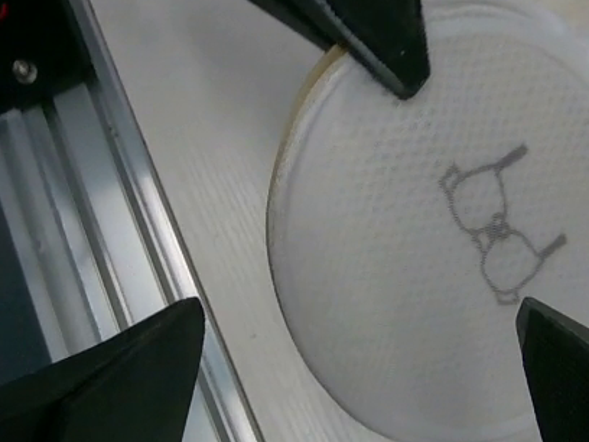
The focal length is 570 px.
[request] Who is nearer to the camera, pixel column 361, row 373 or pixel column 83, row 52?
[reply] pixel column 361, row 373
[request] Can you estimate how far pixel column 253, row 409 is from pixel column 376, row 46?
[reply] 0.200 metres
[request] Quick one: depth of the round flap lid at column 465, row 220?
[reply] 0.196 metres
